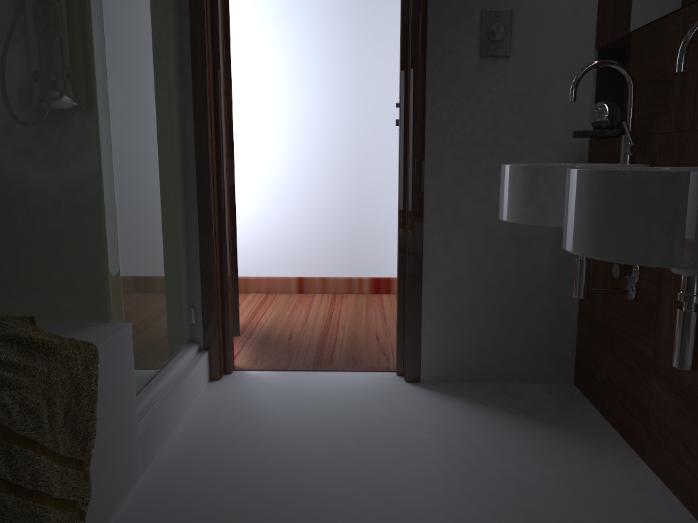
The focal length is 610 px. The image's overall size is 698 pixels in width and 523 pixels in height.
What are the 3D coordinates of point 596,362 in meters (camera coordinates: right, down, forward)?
(0.88, 0.36, 2.18)

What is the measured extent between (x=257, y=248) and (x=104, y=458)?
257 centimetres

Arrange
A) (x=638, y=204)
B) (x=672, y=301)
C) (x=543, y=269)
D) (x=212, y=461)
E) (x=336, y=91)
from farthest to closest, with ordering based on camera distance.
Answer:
(x=336, y=91)
(x=543, y=269)
(x=212, y=461)
(x=672, y=301)
(x=638, y=204)

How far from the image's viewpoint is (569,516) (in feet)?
5.03

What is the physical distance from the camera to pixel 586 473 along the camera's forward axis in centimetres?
174

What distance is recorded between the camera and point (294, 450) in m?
1.88

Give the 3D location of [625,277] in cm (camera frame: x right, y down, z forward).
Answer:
(84, 5, 186)

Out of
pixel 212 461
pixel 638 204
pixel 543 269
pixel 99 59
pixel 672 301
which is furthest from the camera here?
pixel 543 269

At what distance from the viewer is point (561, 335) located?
239 cm

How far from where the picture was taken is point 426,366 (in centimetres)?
243

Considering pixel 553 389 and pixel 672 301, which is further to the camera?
pixel 553 389

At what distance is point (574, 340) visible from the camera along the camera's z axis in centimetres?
239

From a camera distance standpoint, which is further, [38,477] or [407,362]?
[407,362]

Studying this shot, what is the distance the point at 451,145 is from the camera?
2282 millimetres

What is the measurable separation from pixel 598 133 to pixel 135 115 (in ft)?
4.83

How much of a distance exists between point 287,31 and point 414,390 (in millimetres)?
2440

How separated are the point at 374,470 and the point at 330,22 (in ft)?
9.39

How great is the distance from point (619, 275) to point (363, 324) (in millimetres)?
1619

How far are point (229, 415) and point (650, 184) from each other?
1581 mm

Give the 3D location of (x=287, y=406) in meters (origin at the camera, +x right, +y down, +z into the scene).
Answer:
(-0.22, 0.52, 2.21)

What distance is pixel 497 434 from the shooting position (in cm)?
199

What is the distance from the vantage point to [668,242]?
104cm

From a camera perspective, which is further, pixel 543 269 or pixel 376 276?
pixel 376 276
